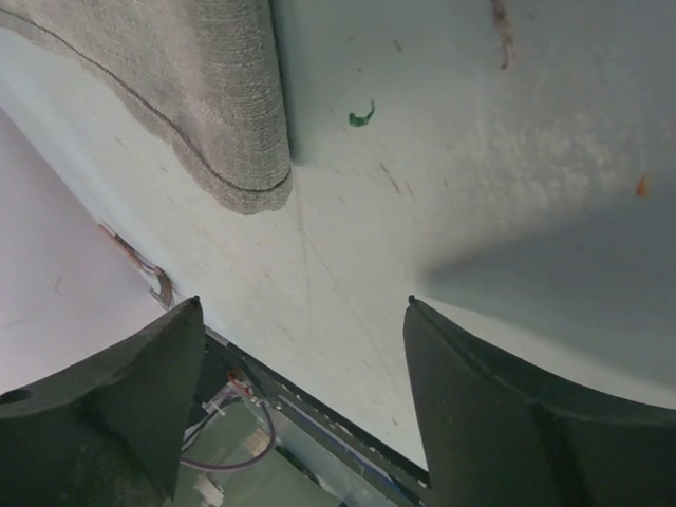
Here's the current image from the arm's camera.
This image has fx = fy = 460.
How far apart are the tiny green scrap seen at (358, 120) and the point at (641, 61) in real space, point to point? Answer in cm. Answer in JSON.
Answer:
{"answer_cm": 6.3}
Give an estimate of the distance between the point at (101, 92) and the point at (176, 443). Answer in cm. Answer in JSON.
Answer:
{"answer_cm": 21.9}
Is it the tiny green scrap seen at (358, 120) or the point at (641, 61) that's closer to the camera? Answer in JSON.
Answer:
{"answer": "point at (641, 61)"}
